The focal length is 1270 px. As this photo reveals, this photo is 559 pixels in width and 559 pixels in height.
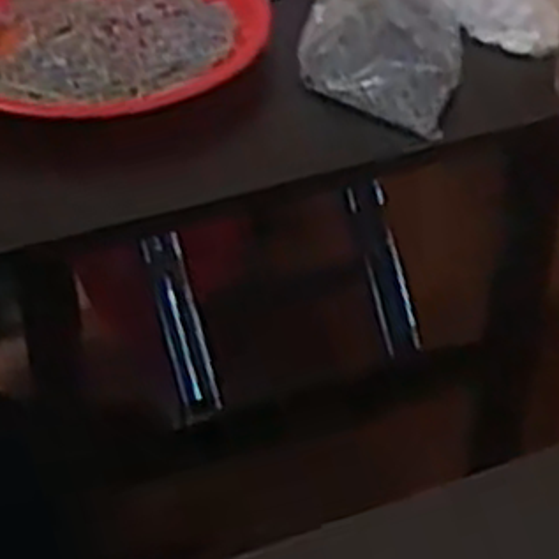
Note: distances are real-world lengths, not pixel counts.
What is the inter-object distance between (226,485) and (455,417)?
0.637 feet

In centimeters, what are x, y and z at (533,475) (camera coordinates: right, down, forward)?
(11.5, 8.8, 56.5)

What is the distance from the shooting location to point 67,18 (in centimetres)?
92.4

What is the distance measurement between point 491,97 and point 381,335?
21.1 centimetres

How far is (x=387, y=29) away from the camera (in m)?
0.850

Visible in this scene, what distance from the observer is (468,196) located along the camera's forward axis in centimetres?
92.3

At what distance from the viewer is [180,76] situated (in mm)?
856

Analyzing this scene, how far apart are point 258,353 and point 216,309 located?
0.168 ft

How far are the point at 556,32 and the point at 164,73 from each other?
0.899 ft

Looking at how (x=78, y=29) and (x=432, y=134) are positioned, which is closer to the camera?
(x=432, y=134)

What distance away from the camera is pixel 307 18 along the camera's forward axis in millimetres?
873

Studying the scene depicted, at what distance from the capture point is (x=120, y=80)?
860 millimetres

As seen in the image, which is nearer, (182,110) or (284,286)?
(182,110)

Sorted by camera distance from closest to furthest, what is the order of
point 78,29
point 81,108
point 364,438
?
1. point 81,108
2. point 78,29
3. point 364,438

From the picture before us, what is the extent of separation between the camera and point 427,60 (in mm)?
826

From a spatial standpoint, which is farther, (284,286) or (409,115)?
(284,286)

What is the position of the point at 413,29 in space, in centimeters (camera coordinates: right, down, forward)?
(9.0, -16.8, 85.9)

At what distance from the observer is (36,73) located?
873mm

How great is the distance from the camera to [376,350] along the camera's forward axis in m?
0.983

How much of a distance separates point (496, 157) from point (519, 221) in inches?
3.25

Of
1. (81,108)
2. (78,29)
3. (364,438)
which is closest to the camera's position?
(81,108)

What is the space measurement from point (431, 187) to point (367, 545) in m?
0.411

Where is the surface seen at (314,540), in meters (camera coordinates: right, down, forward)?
(0.016, 0.115, 0.554)
